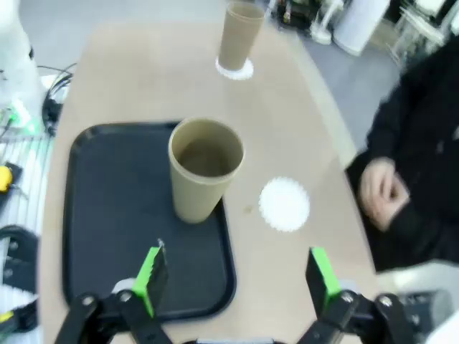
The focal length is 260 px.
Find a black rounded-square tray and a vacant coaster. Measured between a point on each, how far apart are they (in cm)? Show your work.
Black rounded-square tray: pixel (118, 209), depth ≈ 38.8 cm
Vacant coaster: pixel (284, 200), depth ≈ 47.0 cm
Offset in the image plane ≈ 27.7 cm
Depth offset = 47.0 − 38.8 = 8.2 cm
Total distance = √(offset in the image plane² + depth offset²) = √(27.7² + 8.2²) = 28.9 cm
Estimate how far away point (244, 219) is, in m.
0.434
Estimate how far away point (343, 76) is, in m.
2.263
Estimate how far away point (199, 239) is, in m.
0.397
